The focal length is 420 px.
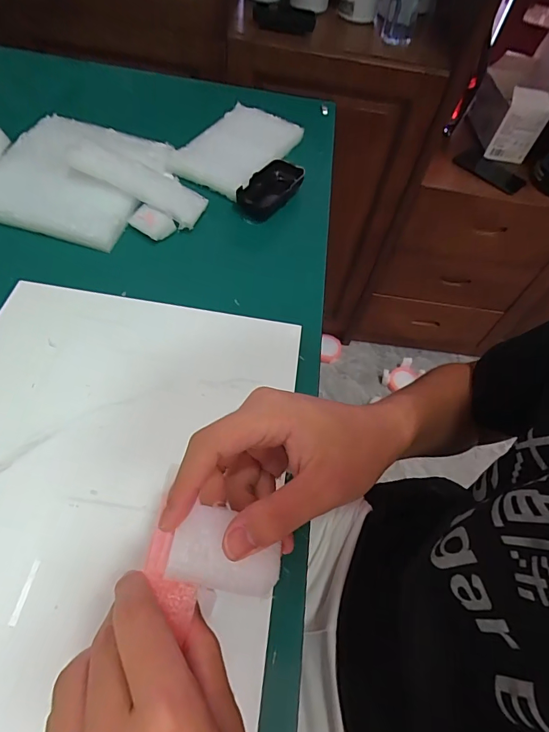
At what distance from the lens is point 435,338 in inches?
55.43

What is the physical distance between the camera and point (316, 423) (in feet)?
0.72

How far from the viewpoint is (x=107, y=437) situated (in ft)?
1.18

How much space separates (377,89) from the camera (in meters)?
0.80

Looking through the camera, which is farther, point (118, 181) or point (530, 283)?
point (530, 283)

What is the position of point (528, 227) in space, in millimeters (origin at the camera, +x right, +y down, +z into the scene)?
(619, -338, 1028)

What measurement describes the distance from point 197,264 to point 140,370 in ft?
0.60

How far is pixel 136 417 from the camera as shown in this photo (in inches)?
14.60

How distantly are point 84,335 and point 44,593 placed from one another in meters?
0.23

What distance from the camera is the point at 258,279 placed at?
1.786 ft

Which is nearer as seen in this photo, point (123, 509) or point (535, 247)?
point (123, 509)

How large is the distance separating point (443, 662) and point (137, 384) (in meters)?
0.37

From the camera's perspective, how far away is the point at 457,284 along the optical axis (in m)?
1.21

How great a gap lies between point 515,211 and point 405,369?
1.847ft

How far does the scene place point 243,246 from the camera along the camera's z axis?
54.3 centimetres

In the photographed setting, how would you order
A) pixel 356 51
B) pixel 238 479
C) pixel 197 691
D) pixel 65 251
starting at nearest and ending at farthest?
pixel 197 691 < pixel 238 479 < pixel 65 251 < pixel 356 51

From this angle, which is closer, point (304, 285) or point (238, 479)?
point (238, 479)

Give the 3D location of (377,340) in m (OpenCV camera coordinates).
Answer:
(0.357, -0.087, 1.455)

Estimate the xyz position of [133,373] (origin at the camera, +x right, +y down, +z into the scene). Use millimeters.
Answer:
(-134, 7, 399)

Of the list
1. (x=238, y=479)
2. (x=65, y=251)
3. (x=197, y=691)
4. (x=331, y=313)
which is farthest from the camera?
(x=331, y=313)

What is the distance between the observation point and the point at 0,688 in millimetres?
260

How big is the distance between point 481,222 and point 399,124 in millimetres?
324

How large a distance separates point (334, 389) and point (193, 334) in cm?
98.6
